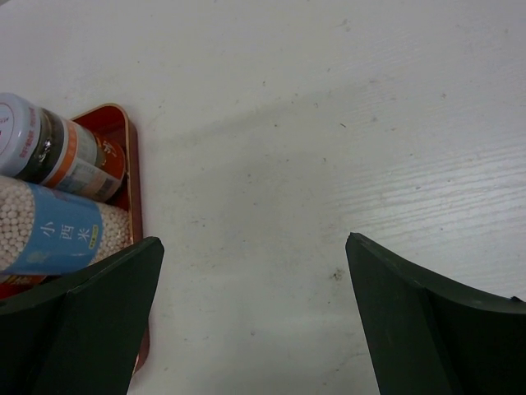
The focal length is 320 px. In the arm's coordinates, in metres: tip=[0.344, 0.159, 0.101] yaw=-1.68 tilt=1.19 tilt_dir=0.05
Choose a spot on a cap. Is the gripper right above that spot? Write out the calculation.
Cap: at (19, 114)
Where the gripper would land: (302, 259)
Error right in the picture ≈ -0.157 m
Error up in the picture ≈ 0.090 m
Picture right, in the arm's axes = (cos(yaw), sin(yaw)) = (cos(-1.68), sin(-1.68)) = (-0.109, -0.994)
Picture up, in the arm's axes = (-sin(yaw), cos(yaw)) = (0.994, -0.109)
Move = error right × picture right + error up × picture up = -0.157 × (-0.109, -0.994) + 0.090 × (0.994, -0.109) = (0.107, 0.146) m
Target = tip + move = (0.344, 0.159) + (0.107, 0.146) = (0.451, 0.305) m
Length of the move = √(0.107² + 0.146²) = 0.181 m
Lined up (within 0.02 m)? 0.181 ≥ 0.02, so no
